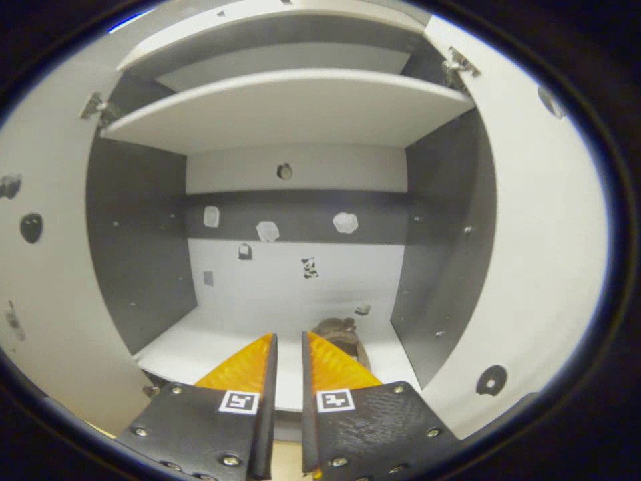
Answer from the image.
[request] Point <227, 399> nearer to the lens than point <147, 207>?
[A] No
[B] Yes
[reply] B
[request] Point <300, 191> or point <322, 395>, which one's closer?
[A] point <300, 191>
[B] point <322, 395>
[reply] B
[request] Please tell me the depth of point <119, 333> as seen from the camera.
[A] 0.409 metres
[B] 0.199 metres
[reply] B
[request] How far away does point <288, 151> sit from the point where this was shot?
[A] 0.220 metres
[B] 0.417 metres
[C] 0.116 metres
[reply] B
